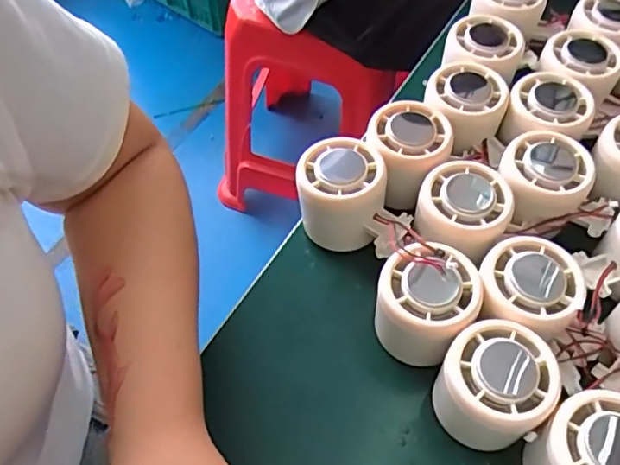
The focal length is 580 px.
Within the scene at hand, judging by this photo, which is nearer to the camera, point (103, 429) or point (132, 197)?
point (132, 197)

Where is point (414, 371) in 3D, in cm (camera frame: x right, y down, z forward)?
(6.2, 8.2, 34.3)

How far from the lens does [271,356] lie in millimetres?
359

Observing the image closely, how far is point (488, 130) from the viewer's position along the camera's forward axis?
396 mm

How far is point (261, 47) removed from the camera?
97.5 centimetres

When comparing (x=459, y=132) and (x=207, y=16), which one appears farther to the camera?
(x=207, y=16)

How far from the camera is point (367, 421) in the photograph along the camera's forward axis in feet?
1.087

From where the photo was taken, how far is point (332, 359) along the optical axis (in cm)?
35.7

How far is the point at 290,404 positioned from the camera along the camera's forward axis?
0.342 meters

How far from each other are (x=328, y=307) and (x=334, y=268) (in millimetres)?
27

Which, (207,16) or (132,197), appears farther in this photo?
(207,16)

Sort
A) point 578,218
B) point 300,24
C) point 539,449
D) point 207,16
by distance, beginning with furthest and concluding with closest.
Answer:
1. point 207,16
2. point 300,24
3. point 578,218
4. point 539,449

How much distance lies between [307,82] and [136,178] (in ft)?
4.056

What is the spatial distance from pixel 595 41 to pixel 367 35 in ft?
1.420

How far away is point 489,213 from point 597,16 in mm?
203

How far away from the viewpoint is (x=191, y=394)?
259 millimetres

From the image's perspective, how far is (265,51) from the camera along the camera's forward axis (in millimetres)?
977

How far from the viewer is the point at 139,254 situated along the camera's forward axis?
308 mm

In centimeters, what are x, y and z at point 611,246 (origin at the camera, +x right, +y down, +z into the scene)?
(18.2, 0.9, 34.9)

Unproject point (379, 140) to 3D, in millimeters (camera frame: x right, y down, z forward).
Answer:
(44, -59, 371)

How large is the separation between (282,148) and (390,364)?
3.530 feet

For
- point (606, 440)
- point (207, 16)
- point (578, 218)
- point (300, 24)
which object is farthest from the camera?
point (207, 16)

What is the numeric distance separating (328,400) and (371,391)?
2.6cm
